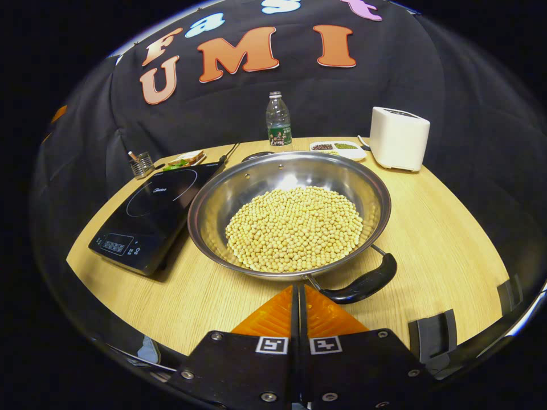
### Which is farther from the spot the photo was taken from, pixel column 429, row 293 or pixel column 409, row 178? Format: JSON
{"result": "pixel column 409, row 178"}

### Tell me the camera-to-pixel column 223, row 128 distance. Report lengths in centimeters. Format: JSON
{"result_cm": 74.1}

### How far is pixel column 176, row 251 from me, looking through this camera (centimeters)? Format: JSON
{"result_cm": 25.1}

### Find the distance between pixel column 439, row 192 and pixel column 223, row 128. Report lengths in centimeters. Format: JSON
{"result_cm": 83.3}

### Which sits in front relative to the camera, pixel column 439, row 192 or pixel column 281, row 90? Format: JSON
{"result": "pixel column 439, row 192"}

